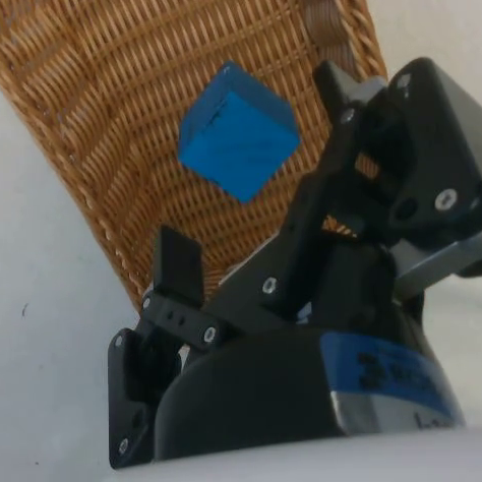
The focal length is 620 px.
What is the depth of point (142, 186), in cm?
41.7
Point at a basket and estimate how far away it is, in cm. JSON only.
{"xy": [103, 125], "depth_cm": 38.7}
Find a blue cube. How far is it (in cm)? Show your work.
Position in the image: (238, 129)
Edges: (205, 179), (270, 90)
Apparent size = √((270 − 205)² + (179 − 90)²) = 110 px
True size ≈ 6.4 cm
Depth = focal length × true size ÷ apparent size = 620 × 6.4 ÷ 110 = 36.1 cm
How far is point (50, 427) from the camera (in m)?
0.610
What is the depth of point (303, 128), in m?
0.393
